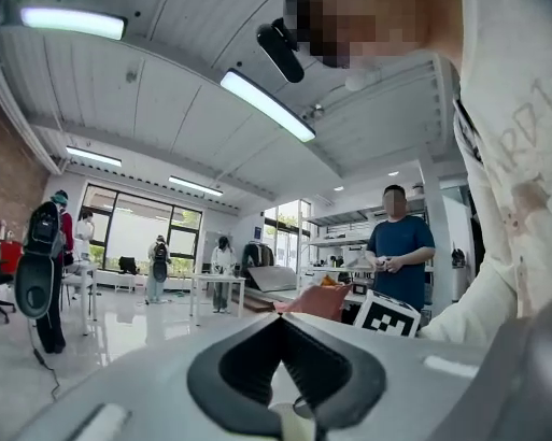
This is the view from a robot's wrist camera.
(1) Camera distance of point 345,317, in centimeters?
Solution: 214.5 centimeters from the camera.
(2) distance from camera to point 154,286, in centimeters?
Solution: Estimated at 279.3 centimeters.
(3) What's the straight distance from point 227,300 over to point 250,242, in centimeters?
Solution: Approximately 294.5 centimeters.
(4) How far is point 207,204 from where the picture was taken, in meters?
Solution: Around 4.933 meters.
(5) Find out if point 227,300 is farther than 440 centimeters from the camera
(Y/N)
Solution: N.
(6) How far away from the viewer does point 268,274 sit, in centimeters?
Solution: That's 475.1 centimeters.
